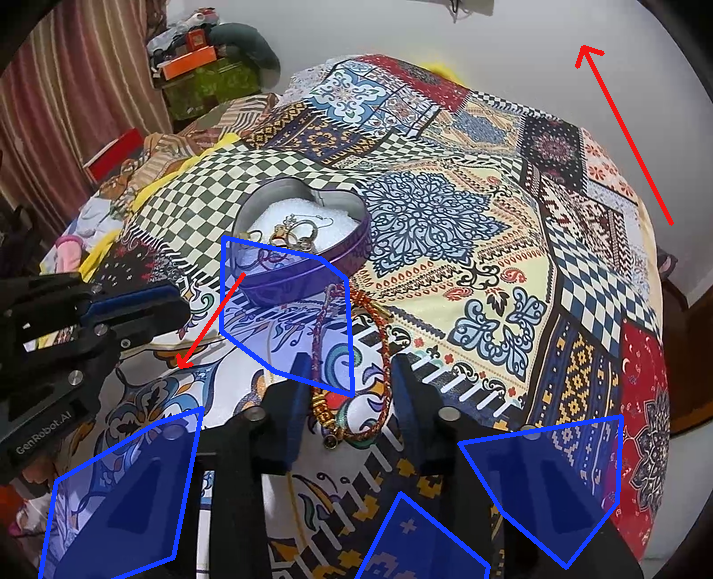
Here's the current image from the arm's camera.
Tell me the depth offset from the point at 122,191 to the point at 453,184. -32.2 cm
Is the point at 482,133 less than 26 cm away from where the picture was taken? no
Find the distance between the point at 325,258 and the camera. 16.4 cm
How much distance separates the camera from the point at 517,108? 43.6 cm
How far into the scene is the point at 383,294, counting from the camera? 16.1 cm
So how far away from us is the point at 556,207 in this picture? 24.2 cm
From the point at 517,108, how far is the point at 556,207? 41.0 cm
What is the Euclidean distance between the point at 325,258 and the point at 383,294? 4.1 cm
